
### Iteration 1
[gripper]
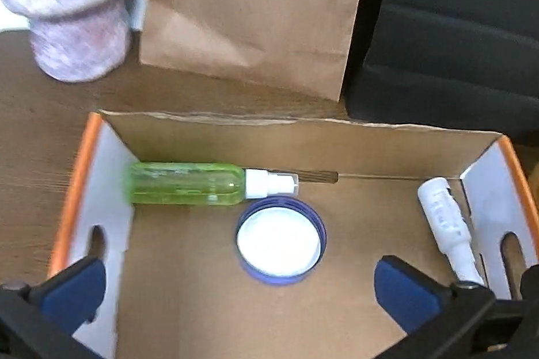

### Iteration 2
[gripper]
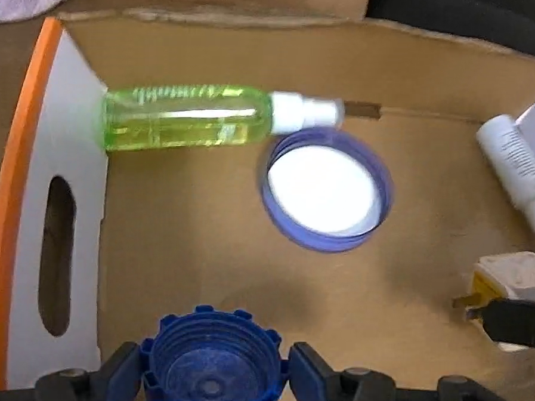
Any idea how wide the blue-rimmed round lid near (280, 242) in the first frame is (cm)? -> 7.0 cm
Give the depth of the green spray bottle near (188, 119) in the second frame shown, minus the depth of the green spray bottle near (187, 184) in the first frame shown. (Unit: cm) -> -10.2 cm
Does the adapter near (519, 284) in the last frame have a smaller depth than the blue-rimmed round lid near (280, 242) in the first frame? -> Yes
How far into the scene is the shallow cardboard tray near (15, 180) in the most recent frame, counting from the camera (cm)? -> 14.7 cm
